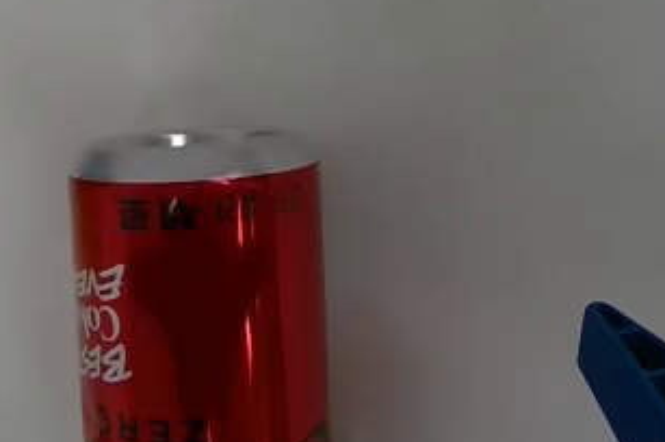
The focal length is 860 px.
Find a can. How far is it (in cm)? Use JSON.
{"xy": [209, 417], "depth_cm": 15.8}
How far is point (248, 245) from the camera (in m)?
0.159
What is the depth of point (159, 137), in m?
0.212
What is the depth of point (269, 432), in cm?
16.2
